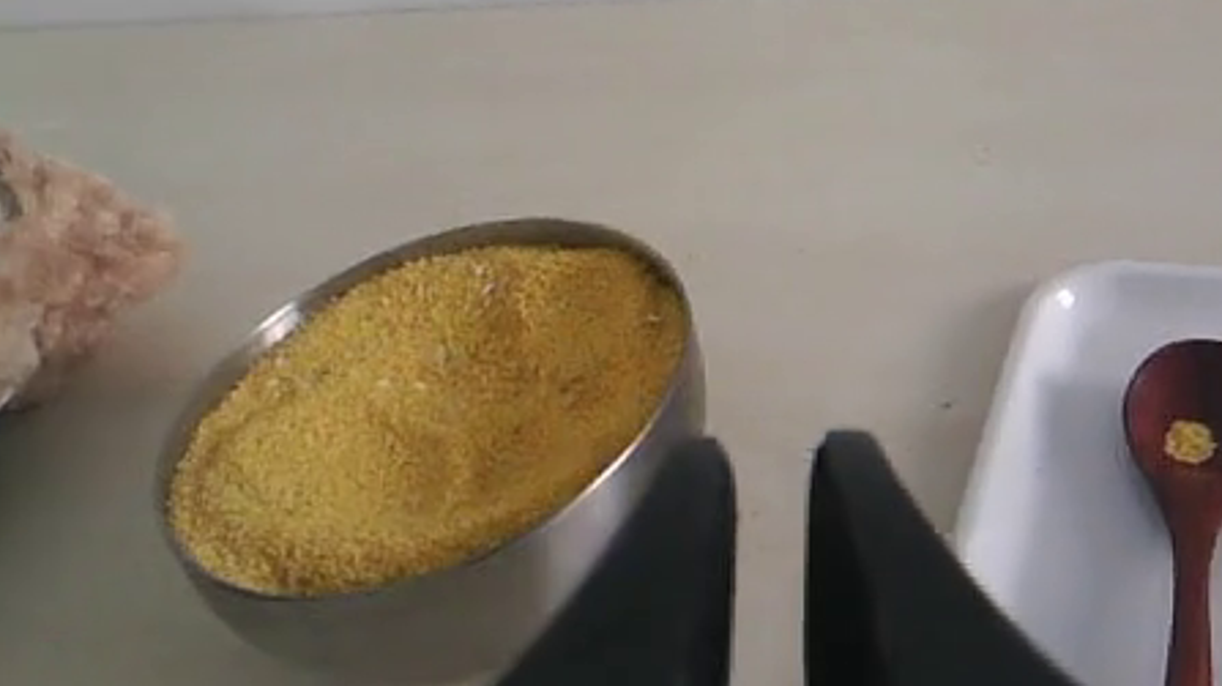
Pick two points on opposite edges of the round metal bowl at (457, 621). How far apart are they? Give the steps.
Real size ≈ 15.0 cm
Edge pixels: (243, 635), (637, 241)
Size in pixels = √((637 - 243)² + (635 - 241)²) = 557 px
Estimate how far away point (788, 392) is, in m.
0.450
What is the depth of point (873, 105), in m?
0.605
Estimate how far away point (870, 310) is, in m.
0.480
